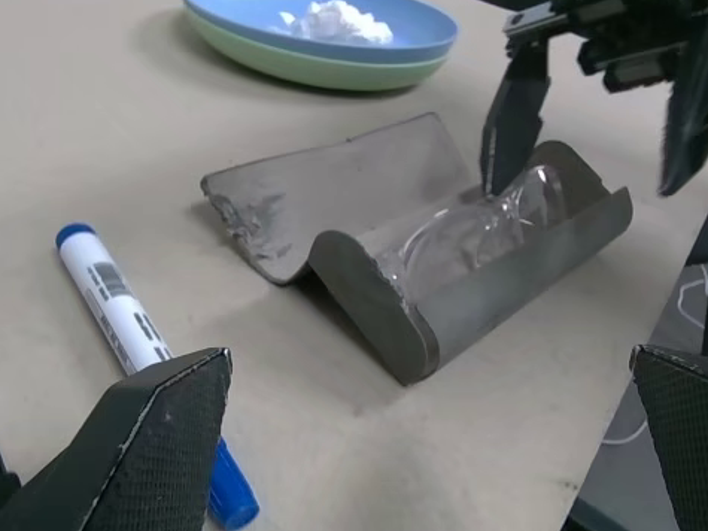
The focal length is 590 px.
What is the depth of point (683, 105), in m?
0.185
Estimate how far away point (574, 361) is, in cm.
18.3
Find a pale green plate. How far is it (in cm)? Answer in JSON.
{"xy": [292, 66], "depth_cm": 29.9}
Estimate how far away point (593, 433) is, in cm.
16.1
